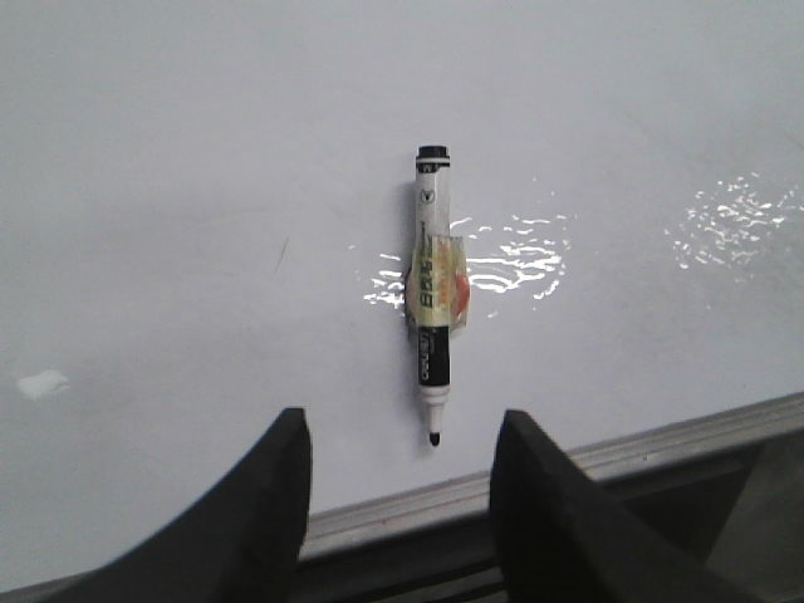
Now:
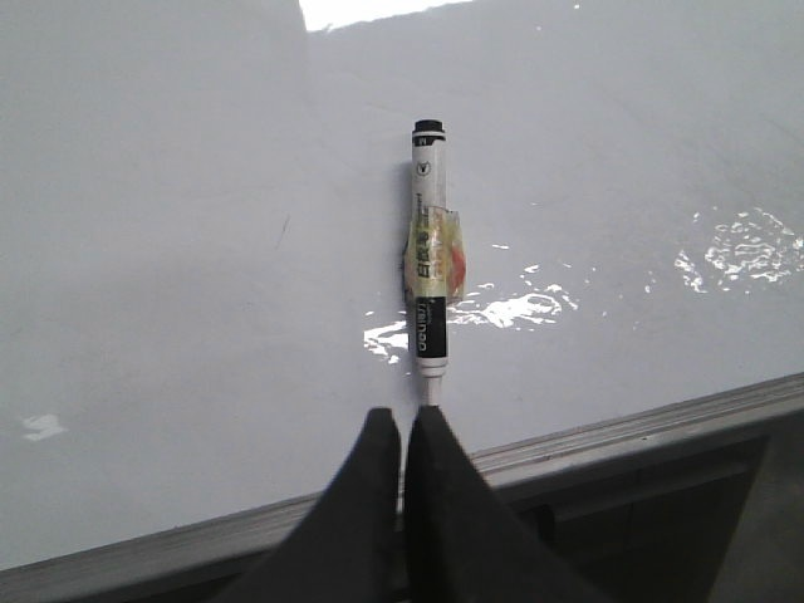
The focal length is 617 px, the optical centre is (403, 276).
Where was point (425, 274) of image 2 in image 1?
[428, 303]
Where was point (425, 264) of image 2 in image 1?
[428, 293]
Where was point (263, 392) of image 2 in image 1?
[264, 417]
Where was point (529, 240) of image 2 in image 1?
[534, 261]
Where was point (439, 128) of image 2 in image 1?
[443, 154]
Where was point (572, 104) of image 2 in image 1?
[582, 119]
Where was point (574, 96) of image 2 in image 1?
[585, 110]
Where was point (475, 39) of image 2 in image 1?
[482, 50]
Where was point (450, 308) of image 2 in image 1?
[453, 334]
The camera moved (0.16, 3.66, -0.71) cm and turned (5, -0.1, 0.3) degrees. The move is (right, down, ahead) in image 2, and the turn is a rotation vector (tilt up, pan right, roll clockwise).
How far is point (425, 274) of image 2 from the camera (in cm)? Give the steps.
In image 1: (428, 303)
Lens distortion: small
Corrected for the turn = (428, 303) rotated by (-5, 0.1, -0.3) degrees = (430, 357)
Parallax in y = 357 - 274 = 83 px
Pixels from centre = 357 - 276 = 81 px
Depth = (focal length · move down - pixels from centre · move ahead) / parallax = (617 · 3.66 - 81 · (-0.71)) / 83 = (2258.22 - (-57.51)) / 83 = 2315.73 / 83 = 27.9 cm
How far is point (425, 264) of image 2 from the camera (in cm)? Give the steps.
In image 1: (428, 293)
Lens distortion: small
Corrected for the turn = (428, 293) rotated by (-5, 0.1, -0.3) degrees = (429, 347)
Parallax in y = 347 - 264 = 83 px
Pixels from centre = 347 - 276 = 71 px
Depth = (focal length · move down - pixels from centre · move ahead) / parallax = (617 · 3.66 - 71 · (-0.71)) / 83 = (2258.22 - (-50.41)) / 83 = 2308.63 / 83 = 27.8 cm
